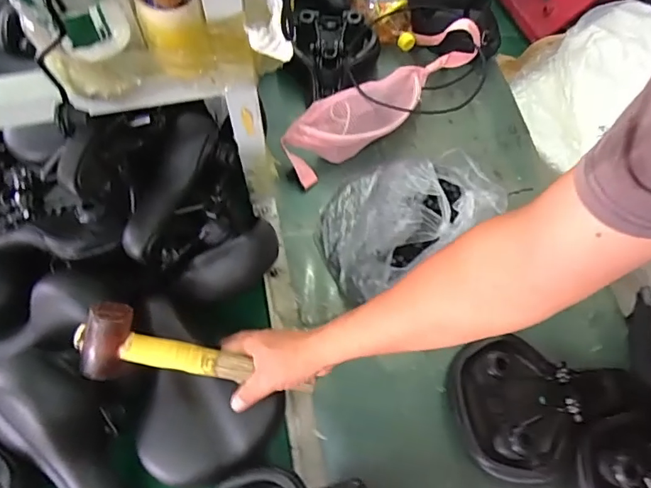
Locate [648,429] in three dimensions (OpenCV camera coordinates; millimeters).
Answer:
(405, 232, 605)

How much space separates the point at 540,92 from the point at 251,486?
3.387ft

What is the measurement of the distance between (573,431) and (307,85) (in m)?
0.766

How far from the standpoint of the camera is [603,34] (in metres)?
1.090

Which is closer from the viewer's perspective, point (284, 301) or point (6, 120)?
point (6, 120)

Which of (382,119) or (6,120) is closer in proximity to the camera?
(6,120)

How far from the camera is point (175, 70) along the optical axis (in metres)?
0.538

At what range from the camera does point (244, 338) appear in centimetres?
58.9

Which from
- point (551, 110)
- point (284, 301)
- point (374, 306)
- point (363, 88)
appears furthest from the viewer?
point (551, 110)

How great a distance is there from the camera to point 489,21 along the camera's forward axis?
0.961 metres

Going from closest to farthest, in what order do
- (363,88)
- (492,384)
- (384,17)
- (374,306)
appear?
(374,306), (492,384), (363,88), (384,17)

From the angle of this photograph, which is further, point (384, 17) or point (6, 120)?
point (384, 17)

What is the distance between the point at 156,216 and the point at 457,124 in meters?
0.569

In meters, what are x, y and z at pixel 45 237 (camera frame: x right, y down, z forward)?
(-0.366, -0.009, 0.632)

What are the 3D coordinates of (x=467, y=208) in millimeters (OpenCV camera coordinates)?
(202, -51, 686)

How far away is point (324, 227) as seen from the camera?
79.2 cm

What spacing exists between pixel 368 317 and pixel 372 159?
421 millimetres

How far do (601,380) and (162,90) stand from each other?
677 mm

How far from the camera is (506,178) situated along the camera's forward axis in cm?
83.4

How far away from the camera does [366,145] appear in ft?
2.754

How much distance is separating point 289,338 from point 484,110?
0.598m

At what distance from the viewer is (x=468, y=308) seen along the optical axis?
444mm

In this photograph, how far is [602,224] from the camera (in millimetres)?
320
